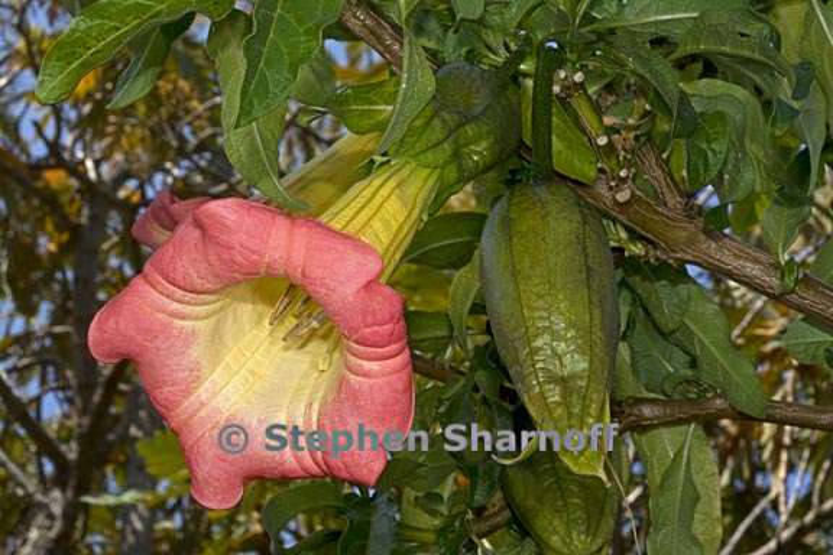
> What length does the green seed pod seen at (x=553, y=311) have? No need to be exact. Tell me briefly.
I'd say 4 in.
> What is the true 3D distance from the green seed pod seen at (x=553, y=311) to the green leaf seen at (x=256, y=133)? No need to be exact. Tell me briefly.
Close to 5 in.
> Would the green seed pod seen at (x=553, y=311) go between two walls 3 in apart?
yes
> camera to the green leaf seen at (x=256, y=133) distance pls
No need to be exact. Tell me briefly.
About 29 in from the camera.
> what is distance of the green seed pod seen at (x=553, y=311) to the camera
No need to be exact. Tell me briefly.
Maybe 29 in.
